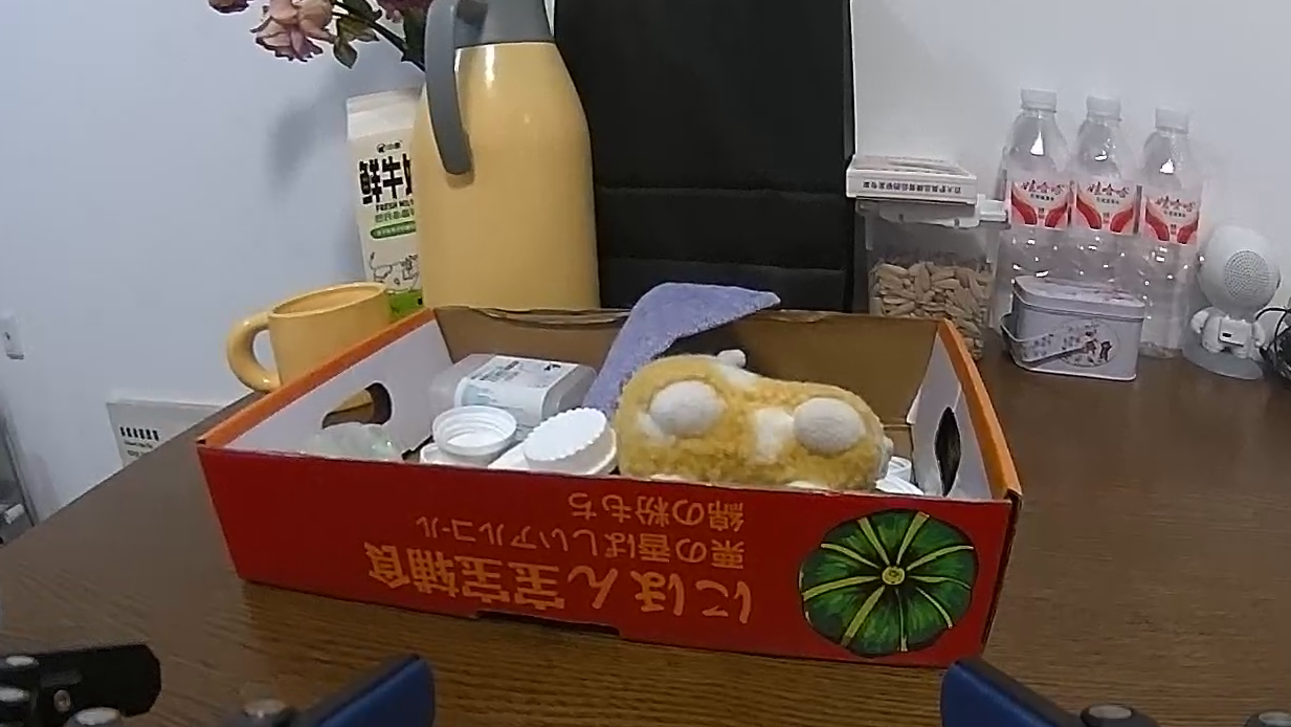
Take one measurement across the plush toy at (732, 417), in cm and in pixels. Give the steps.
Real span: about 9.5 cm
Endpoints: (617, 411), (881, 425)
Apparent span = sqrt((881 - 617)^2 + (425 - 411)^2) = 264 px
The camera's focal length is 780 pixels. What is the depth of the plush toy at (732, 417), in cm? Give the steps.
Distance from the camera = focal length * real span / apparent span = 780 * 9.5 / 264 = 28.1 cm
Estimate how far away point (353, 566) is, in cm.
29.7
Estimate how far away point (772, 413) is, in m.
0.28
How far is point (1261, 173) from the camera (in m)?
0.55
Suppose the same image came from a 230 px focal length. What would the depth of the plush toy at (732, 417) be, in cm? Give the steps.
Distance from the camera = focal length * real span / apparent span = 230 * 9.5 / 264 = 8.3 cm
